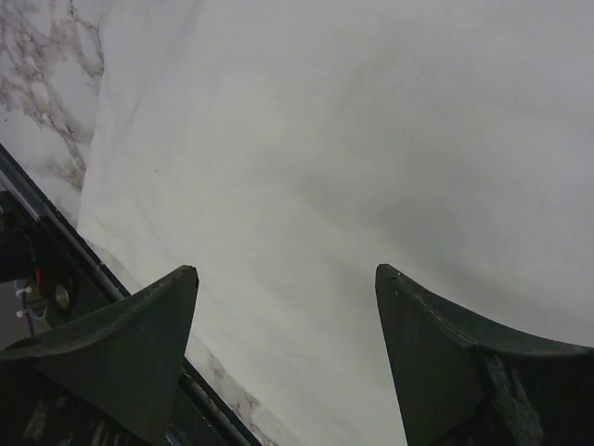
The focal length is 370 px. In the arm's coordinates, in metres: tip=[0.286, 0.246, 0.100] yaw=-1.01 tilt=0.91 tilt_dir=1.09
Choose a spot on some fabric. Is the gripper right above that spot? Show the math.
Fabric: at (285, 146)
Where the gripper would land: (363, 243)
Error right in the picture ~ -0.054 m
Error up in the picture ~ 0.060 m
Picture right, in the arm's axes = (cos(yaw), sin(yaw)) = (cos(-1.01), sin(-1.01)) = (0.532, -0.847)
Picture up, in the arm's axes = (-sin(yaw), cos(yaw)) = (0.847, 0.532)
Move = error right * picture right + error up * picture up = -0.054 * (0.532, -0.847) + 0.060 * (0.847, 0.532) = (0.022, 0.078) m
New position = tip + move = (0.286, 0.246) + (0.022, 0.078) = (0.308, 0.324) m
Length of the move = sqrt(0.022**2 + 0.078**2) = 0.081 m
Lined up (within 0.02 m)? 0.081 >= 0.02, so no
